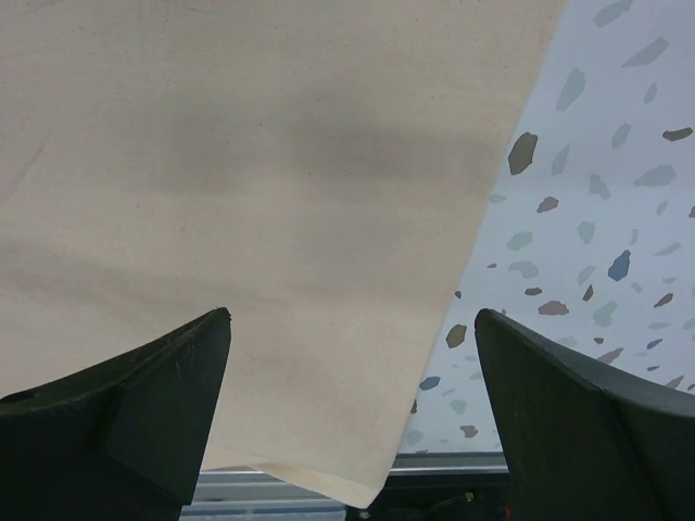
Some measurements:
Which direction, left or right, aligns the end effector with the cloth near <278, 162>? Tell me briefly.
To line up with the cloth near <278, 162>, the gripper must shift left.
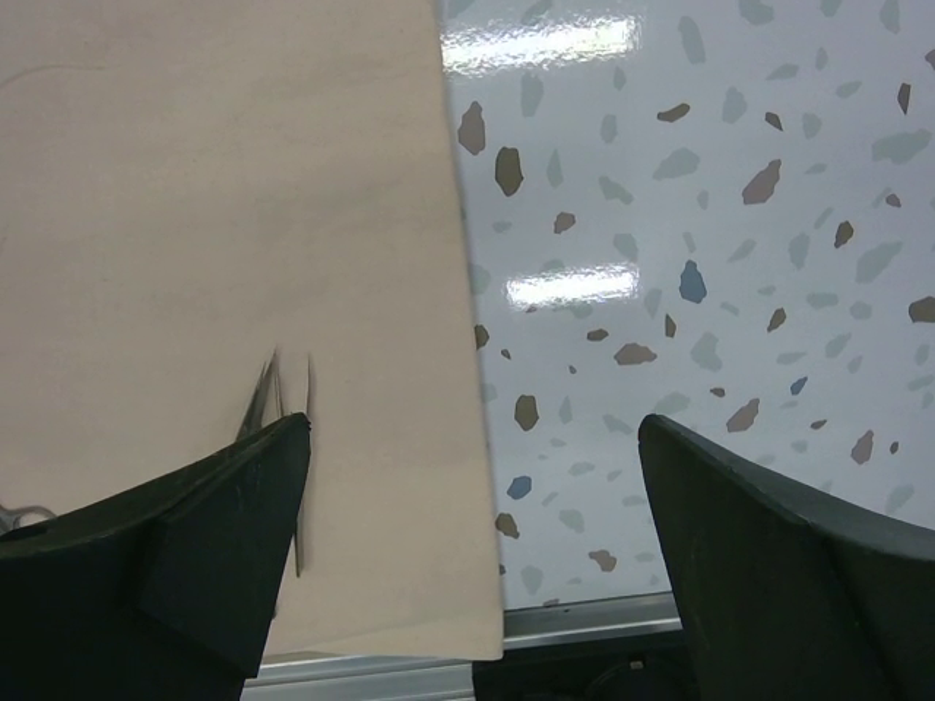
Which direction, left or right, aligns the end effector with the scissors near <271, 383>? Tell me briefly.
To line up with the scissors near <271, 383>, the gripper must shift left.
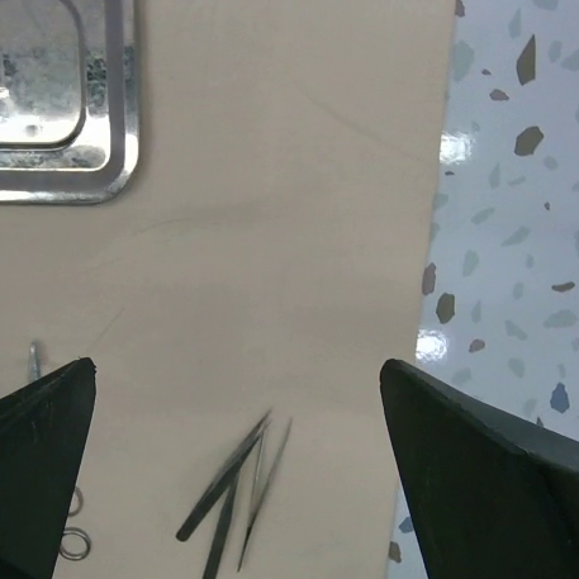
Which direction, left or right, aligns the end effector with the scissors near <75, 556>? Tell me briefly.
To line up with the scissors near <75, 556>, the gripper must shift left.
